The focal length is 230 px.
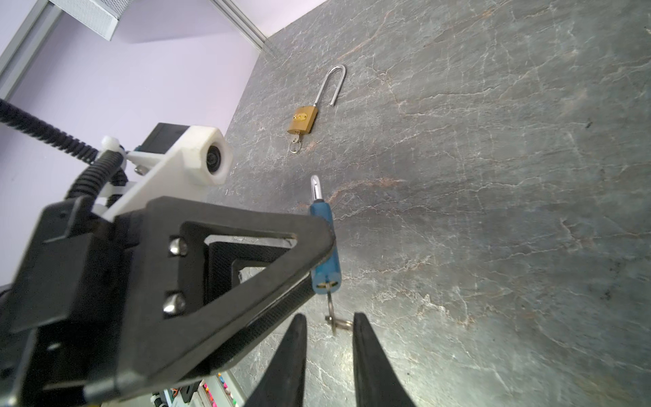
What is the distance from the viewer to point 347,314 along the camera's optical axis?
9.62 inches

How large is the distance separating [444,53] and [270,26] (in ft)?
2.090

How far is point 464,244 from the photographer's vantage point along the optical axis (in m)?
0.198

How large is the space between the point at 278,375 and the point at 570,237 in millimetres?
206

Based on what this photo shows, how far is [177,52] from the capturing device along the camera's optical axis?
0.624m

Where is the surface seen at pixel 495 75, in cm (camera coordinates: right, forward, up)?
(16.6, 22.9, 11.3)

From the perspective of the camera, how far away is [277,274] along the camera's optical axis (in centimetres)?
9.4

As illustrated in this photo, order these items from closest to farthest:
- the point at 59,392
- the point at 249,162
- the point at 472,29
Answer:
the point at 59,392 → the point at 472,29 → the point at 249,162

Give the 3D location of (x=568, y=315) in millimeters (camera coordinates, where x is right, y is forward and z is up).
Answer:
(155, 148, -73)

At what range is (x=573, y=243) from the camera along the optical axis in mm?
157

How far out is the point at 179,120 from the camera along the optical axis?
639 millimetres

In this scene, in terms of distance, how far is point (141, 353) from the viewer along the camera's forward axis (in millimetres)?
71

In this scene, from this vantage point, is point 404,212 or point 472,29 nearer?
point 404,212

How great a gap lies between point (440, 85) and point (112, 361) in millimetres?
324

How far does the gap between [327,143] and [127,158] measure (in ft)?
0.840

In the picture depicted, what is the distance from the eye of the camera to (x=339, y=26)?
0.461 metres

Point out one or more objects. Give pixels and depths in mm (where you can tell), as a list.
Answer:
- small silver key (330, 301)
- brass padlock (302, 119): 403 mm

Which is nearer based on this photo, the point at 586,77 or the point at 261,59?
the point at 586,77
